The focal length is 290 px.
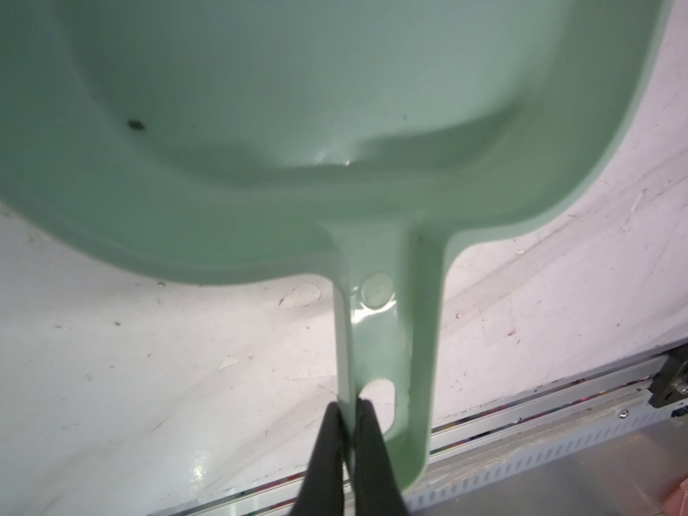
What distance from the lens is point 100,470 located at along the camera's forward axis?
0.151 m

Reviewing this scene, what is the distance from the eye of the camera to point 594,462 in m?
0.318

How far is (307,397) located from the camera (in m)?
0.158

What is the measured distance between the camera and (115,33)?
68mm

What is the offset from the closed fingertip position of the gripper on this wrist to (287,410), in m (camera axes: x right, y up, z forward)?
(-0.032, -0.028, 0.065)

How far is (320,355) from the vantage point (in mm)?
145

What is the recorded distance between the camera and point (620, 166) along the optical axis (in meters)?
0.128

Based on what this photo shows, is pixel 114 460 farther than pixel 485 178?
Yes

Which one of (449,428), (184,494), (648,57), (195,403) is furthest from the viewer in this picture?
(449,428)

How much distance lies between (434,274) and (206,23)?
8.0 centimetres

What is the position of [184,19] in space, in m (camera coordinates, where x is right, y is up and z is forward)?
(-0.038, 0.053, 0.069)

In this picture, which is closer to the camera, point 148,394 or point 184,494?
point 148,394

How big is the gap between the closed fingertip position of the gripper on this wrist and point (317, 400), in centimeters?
7.2

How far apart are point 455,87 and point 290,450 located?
19.3 centimetres

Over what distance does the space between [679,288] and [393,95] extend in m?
0.240

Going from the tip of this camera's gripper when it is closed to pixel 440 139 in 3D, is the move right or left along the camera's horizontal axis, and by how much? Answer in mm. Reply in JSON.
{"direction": "right", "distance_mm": 29}

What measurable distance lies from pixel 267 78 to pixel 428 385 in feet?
0.301

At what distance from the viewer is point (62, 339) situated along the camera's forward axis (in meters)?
0.112

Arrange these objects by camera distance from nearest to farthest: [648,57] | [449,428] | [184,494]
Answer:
1. [648,57]
2. [184,494]
3. [449,428]

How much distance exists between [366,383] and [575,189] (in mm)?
76

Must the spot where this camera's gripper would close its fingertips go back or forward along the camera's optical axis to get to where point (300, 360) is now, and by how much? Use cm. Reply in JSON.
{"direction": "forward", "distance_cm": 4.9}

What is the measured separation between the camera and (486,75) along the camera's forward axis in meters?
0.085

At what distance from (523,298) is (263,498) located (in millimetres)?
211

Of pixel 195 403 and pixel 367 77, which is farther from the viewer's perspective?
pixel 195 403

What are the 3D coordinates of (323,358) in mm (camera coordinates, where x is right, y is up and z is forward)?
(-10, -47, 146)

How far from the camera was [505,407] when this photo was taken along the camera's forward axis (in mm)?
222

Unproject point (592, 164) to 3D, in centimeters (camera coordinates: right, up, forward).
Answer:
(6.5, 2.3, 7.3)
